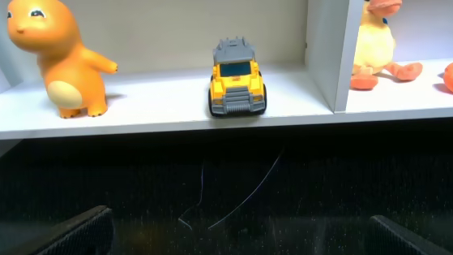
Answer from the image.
[request] Dragging the mouse pointer from the yellow duck plush to the yellow truck in this image, which way would it move, right or left? Return JSON.
[reply] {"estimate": "left"}
[request] In a left-right mirrored copy of the photo, which side of the yellow truck is the yellow duck plush on, left or right? Return JSON.
[reply] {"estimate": "left"}
